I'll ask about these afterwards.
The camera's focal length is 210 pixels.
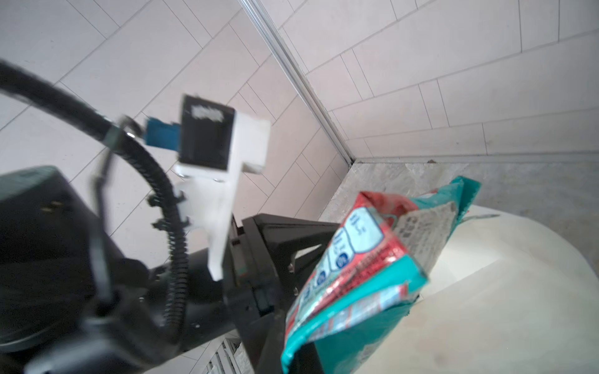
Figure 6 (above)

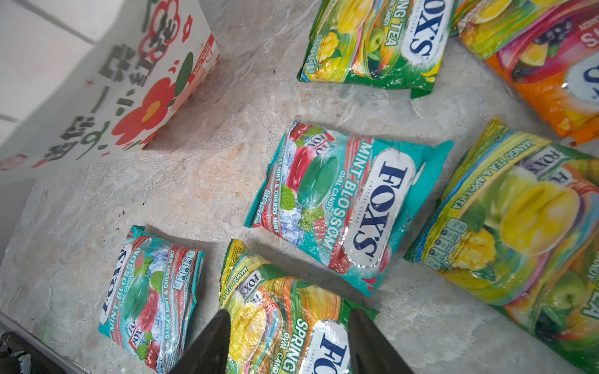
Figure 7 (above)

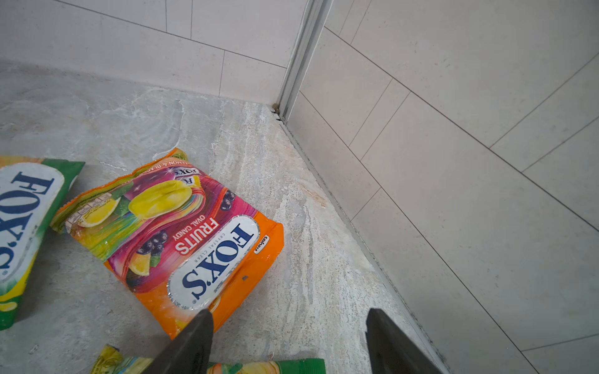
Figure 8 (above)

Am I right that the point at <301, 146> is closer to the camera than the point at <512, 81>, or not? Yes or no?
no

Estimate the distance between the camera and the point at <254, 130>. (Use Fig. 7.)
About 11.4 inches from the camera.

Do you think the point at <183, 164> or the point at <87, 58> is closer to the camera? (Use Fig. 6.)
The point at <183, 164> is closer.

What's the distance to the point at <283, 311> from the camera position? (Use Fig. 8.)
The point at <283, 311> sits about 8.2 inches away.

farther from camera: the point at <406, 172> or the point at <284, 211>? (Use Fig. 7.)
It would be the point at <284, 211>.

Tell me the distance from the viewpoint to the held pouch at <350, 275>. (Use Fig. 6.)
That's 2.6 inches.

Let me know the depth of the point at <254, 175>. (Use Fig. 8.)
Looks like 12.5 inches.

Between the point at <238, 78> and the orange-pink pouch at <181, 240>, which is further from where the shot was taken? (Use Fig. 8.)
It would be the point at <238, 78>.

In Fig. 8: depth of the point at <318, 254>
Depth: 10.6 inches.

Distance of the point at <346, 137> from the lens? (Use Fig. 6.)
Depth: 29.8 inches.

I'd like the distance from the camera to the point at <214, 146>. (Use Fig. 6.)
About 4.1 inches.

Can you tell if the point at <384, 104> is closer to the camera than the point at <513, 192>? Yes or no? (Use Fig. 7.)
no

